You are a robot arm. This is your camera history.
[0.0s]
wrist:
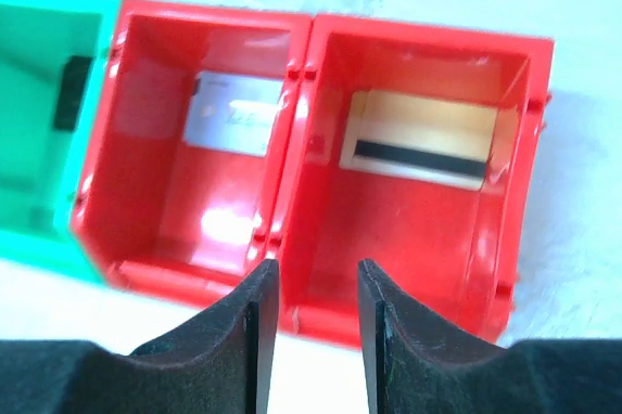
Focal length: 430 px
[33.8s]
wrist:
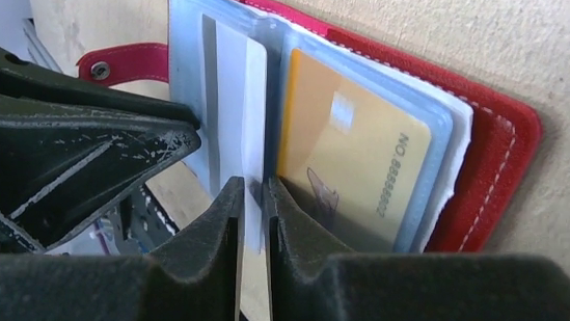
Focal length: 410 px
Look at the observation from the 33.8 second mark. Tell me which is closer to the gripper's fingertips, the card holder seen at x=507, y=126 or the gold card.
gold card

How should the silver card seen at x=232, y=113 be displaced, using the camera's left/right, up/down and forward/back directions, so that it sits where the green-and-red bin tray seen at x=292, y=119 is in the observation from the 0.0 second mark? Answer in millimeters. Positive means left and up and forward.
[-50, -26, -90]

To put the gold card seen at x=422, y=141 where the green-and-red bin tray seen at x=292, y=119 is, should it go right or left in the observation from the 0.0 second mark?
left

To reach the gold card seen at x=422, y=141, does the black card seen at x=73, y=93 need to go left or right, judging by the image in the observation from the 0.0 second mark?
right

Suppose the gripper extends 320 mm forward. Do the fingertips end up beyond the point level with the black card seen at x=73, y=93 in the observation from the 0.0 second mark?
yes

